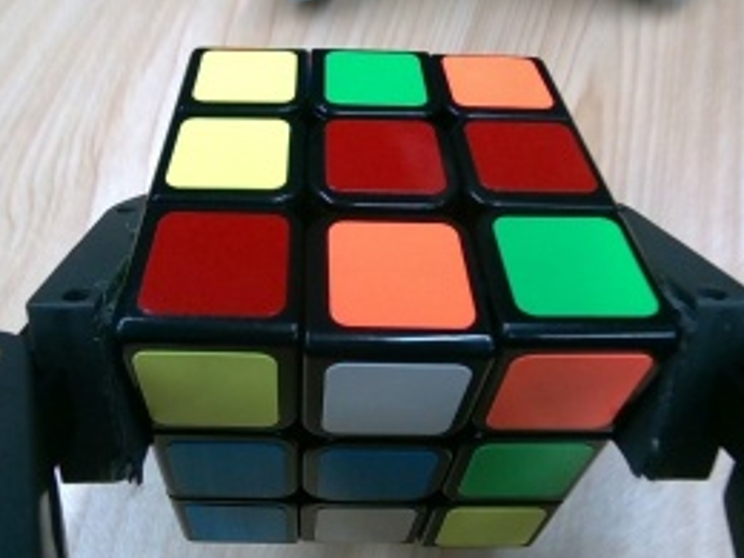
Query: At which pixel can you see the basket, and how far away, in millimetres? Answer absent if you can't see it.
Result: absent
